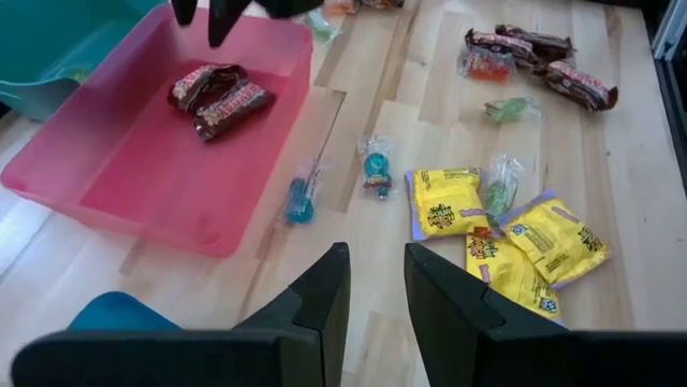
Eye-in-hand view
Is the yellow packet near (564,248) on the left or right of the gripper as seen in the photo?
right
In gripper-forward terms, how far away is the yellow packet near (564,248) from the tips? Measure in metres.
0.165
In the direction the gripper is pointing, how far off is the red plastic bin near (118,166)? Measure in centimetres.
24.6
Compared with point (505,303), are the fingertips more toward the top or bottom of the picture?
top
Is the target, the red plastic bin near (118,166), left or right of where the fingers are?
left
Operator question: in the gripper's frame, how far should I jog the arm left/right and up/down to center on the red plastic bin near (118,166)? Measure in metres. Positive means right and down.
(-0.245, 0.035)
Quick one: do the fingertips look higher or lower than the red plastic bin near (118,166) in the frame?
lower
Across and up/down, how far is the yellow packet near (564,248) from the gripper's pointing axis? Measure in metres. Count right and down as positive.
(0.174, 0.086)
